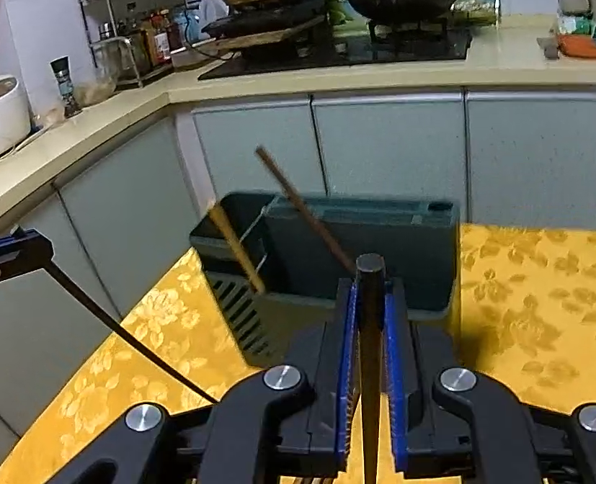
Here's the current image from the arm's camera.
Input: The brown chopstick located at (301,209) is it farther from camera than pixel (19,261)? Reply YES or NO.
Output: YES
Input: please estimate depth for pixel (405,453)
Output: 6.9 cm or so.
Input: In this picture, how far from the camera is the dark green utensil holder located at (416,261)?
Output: Around 33.2 cm.
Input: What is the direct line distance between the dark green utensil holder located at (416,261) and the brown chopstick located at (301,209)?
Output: ~9.6 cm
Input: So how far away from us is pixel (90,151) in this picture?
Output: Looks like 96.5 cm.
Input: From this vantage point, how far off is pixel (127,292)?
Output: Roughly 112.9 cm from the viewpoint.
